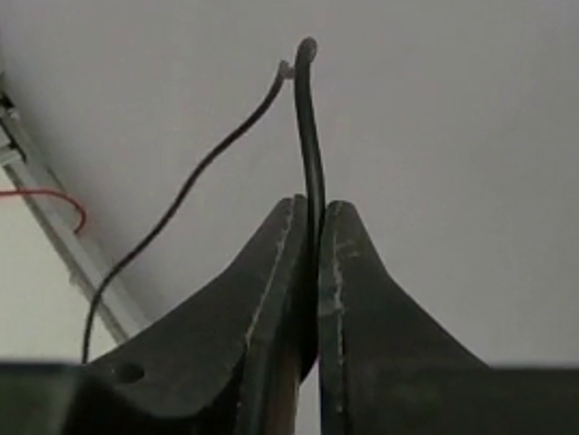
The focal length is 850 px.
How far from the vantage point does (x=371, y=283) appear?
10.4cm

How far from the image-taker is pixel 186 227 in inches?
20.04

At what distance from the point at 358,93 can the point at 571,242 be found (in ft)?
0.329

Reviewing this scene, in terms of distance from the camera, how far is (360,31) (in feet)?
0.986

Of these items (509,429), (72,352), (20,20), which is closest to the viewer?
(509,429)

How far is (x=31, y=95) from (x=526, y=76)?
0.495m

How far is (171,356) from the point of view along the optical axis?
0.082m

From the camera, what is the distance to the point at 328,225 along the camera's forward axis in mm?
129

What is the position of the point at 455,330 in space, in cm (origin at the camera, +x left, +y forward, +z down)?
(-6.6, 33.7, 4.4)

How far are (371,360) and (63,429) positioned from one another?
0.163 ft

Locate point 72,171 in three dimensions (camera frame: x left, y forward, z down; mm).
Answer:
(162, 643, -36)

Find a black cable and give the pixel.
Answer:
[311, 136]

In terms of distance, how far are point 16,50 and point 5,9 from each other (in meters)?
0.034

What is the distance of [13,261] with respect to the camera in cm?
59.2

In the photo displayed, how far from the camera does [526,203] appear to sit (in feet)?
0.893

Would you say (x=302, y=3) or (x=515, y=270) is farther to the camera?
(x=302, y=3)

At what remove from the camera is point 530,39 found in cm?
23.9

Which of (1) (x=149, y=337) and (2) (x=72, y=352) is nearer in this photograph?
(1) (x=149, y=337)
